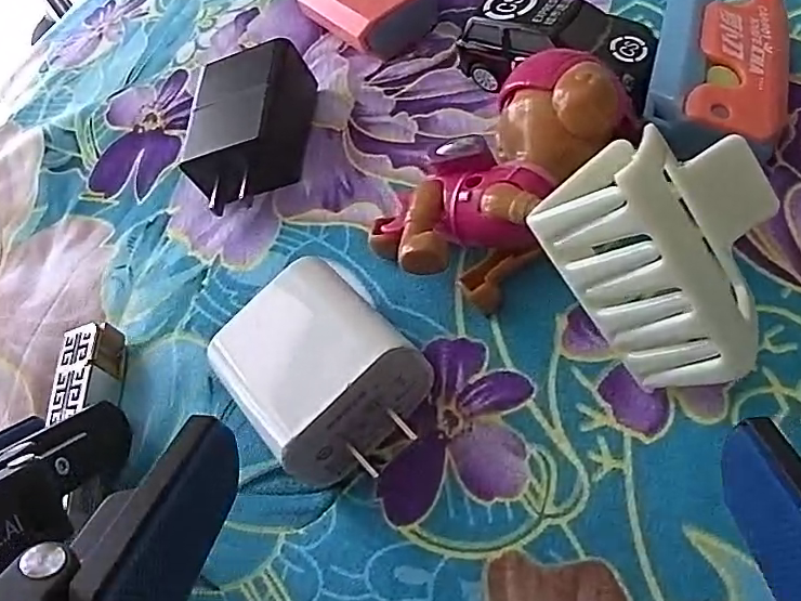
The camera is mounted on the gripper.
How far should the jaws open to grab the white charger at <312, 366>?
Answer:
Approximately 5 cm.
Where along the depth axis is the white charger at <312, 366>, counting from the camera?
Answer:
Its depth is about 15 cm.
